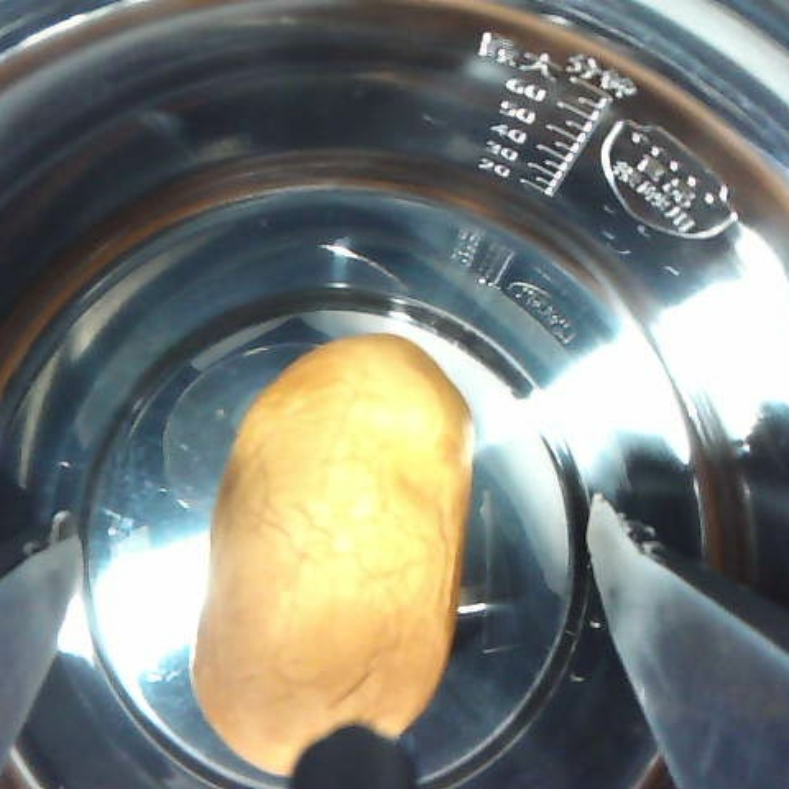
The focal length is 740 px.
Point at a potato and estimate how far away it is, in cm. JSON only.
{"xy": [337, 551], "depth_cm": 12.7}
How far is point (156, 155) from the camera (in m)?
0.136
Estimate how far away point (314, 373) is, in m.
0.142
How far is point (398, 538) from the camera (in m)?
0.128
